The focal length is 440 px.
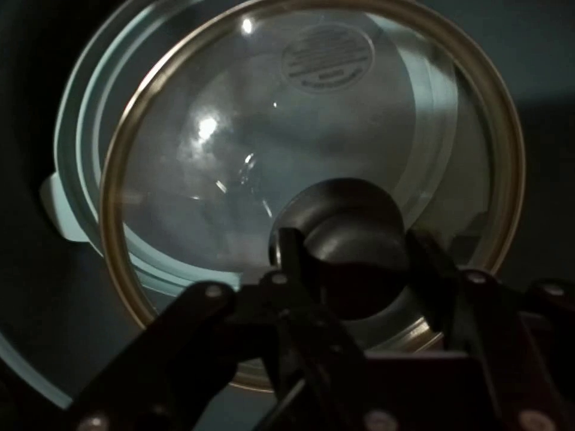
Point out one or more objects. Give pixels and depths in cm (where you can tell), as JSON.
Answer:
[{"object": "glass lid", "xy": [301, 137]}, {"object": "dark knob", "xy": [341, 200], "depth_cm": 16.8}]

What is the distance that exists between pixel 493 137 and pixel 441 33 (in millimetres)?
62

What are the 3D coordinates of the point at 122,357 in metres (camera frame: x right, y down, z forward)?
(-0.035, 0.030, 0.091)

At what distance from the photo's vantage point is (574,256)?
23.6cm

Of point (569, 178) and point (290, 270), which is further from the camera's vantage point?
point (569, 178)

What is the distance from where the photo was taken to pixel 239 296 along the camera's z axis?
0.12 metres

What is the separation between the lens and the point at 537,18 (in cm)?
20.5

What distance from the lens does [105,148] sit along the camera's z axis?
22.0 centimetres

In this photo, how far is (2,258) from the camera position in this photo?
0.20 meters

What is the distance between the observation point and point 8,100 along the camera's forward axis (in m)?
0.18

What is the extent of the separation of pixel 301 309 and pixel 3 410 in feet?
1.07

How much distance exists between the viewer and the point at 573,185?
23.3cm

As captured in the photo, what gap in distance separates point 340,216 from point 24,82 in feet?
0.48

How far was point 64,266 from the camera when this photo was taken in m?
0.24

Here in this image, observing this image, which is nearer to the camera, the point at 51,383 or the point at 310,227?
the point at 310,227

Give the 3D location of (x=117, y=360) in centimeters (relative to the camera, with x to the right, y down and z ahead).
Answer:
(-3.5, 3.0, 9.1)

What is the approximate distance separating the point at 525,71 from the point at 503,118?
2.6cm

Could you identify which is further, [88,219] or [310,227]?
[88,219]
